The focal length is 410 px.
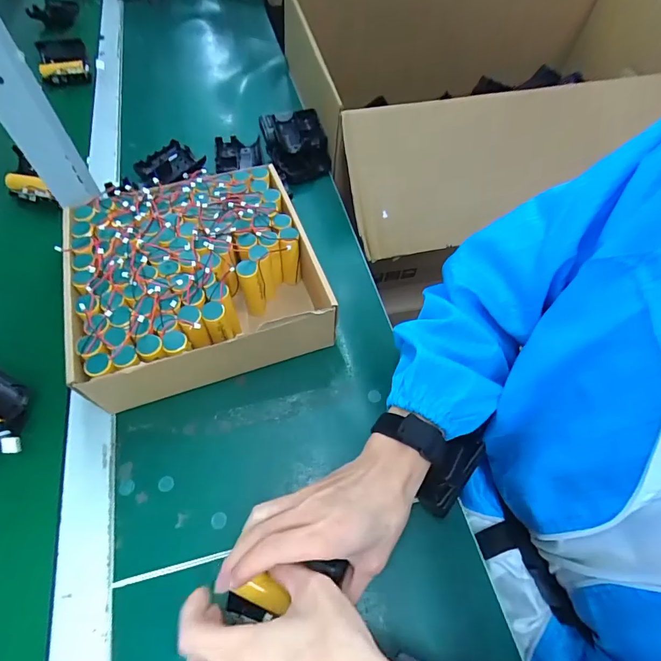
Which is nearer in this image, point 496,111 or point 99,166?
point 496,111

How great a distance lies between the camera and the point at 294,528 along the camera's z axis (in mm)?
280

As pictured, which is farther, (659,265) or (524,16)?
(524,16)

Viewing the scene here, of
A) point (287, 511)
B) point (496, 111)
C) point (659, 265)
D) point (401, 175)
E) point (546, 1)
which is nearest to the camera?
point (659, 265)

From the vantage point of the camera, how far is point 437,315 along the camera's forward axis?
0.365 m

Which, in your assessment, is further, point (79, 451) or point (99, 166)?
point (99, 166)

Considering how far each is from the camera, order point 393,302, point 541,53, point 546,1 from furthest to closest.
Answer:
point 541,53 > point 546,1 > point 393,302

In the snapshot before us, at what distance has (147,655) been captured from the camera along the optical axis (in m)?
0.306

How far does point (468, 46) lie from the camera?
1.115 m

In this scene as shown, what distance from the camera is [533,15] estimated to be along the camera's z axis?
1126mm

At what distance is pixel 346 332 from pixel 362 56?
31.14 inches

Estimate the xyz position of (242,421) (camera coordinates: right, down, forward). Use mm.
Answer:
(-87, 89, 402)

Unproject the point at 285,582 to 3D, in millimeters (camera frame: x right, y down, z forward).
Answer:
(-29, 163, 265)

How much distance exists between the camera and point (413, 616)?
323 millimetres

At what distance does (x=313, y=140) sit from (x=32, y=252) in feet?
2.571

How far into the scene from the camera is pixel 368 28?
844 millimetres

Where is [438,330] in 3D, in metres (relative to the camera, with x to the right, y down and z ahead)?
(0.096, 0.000, 0.363)

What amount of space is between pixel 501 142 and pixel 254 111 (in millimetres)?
549

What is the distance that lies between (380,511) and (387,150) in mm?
454

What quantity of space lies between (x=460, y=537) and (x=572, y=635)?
0.145 meters

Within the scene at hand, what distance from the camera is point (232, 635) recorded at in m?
0.236

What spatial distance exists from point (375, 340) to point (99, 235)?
31.5 centimetres

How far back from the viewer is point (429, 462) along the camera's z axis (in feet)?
1.062
